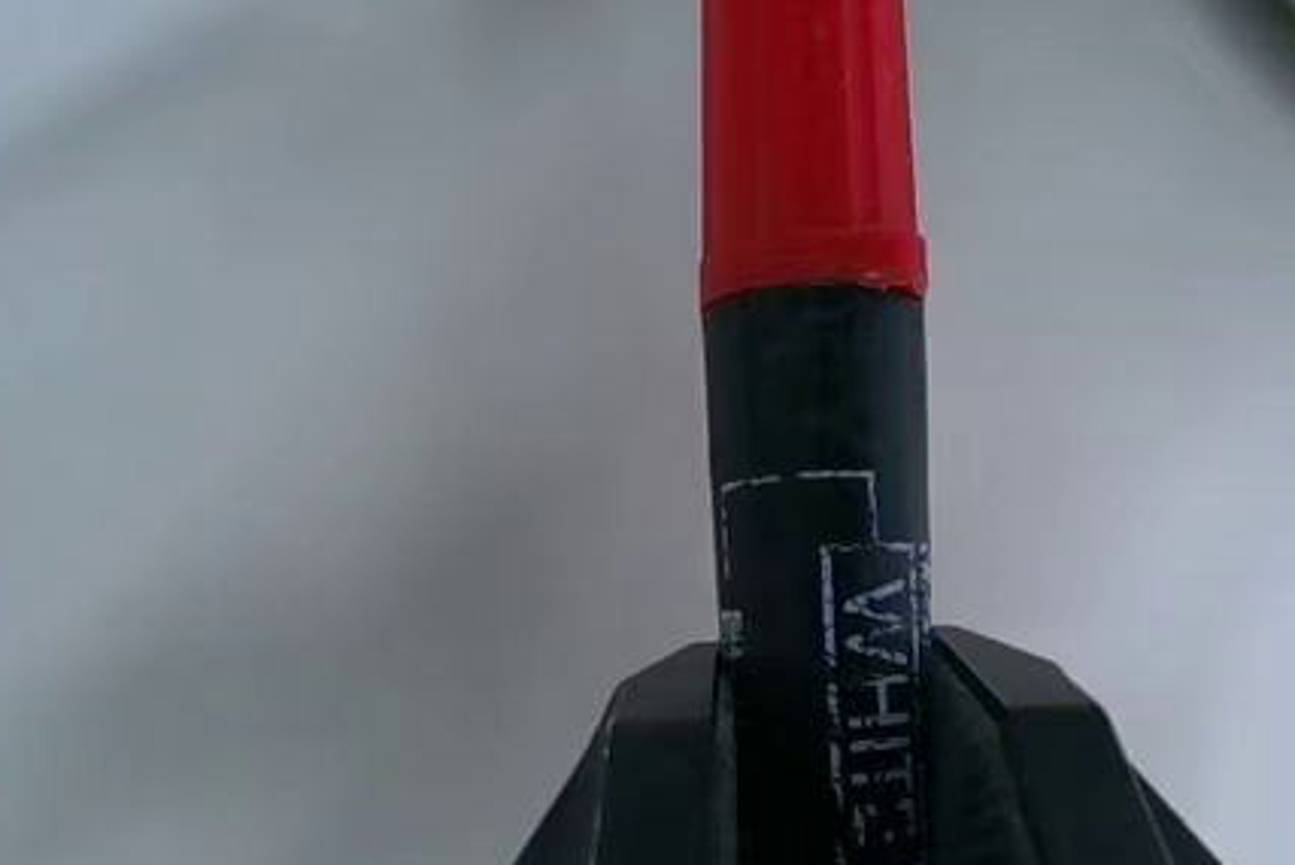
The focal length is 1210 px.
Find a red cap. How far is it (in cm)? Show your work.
Pixel: (814, 95)
Edge pixels: (703, 104), (912, 92)
Apparent span = √((912 - 703)² + (104 - 92)²) = 209 px
True span ≈ 1.6 cm
Depth = focal length × true span / apparent span = 1210 × 1.6 / 209 = 9.3 cm
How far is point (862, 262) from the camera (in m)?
0.087
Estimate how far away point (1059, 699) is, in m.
0.082
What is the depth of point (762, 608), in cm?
8.7
